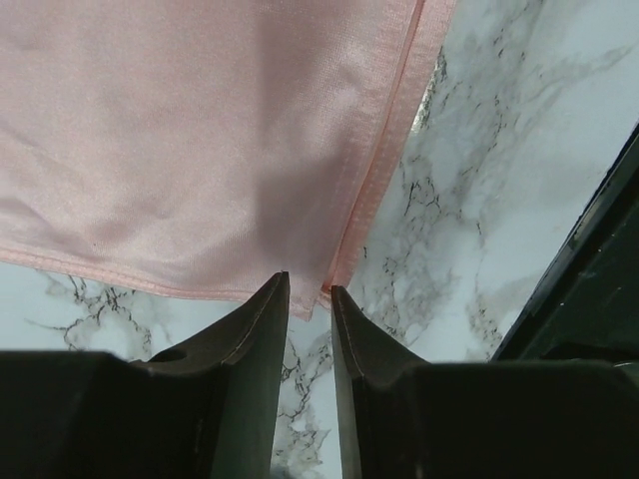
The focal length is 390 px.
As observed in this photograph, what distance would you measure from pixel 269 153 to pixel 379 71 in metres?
0.043

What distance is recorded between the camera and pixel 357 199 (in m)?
0.137

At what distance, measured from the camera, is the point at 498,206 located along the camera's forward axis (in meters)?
0.142

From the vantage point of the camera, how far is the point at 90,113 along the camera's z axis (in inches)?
4.87

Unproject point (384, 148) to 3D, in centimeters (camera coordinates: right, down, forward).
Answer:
(2.0, -3.1, 12.5)

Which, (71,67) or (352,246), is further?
(352,246)

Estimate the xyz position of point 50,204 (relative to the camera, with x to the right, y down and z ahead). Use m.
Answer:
(-0.101, -0.015, 0.143)

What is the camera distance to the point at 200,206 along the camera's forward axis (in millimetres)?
143

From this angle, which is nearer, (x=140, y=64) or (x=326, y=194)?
(x=140, y=64)

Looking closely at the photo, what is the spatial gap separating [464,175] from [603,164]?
0.152 ft

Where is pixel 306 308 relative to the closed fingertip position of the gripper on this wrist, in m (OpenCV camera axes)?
(-0.001, 0.009, 0.020)

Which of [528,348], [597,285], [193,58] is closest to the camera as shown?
[193,58]

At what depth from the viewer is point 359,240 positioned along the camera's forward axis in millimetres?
147

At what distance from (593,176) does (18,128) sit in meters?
0.195

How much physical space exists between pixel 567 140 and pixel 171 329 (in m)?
0.180

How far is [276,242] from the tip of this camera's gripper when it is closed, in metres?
0.022

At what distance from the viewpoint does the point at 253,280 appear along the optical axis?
16.1 cm

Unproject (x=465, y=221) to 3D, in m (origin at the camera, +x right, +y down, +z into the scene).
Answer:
(0.054, -0.009, 0.146)

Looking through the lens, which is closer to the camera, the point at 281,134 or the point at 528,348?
the point at 281,134

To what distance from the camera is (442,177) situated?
13.5cm

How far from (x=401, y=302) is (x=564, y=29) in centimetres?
11.2

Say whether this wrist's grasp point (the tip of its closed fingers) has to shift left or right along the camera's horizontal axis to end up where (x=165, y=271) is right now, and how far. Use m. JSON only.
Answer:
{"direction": "left", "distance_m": 0.057}

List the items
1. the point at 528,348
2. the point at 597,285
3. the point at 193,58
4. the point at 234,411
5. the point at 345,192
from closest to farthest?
the point at 234,411 < the point at 193,58 < the point at 345,192 < the point at 597,285 < the point at 528,348

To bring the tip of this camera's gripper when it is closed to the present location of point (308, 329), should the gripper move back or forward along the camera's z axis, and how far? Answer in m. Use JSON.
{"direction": "forward", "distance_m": 0.035}

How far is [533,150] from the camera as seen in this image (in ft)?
0.422

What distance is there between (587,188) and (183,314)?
6.76 inches

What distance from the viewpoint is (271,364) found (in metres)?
0.128
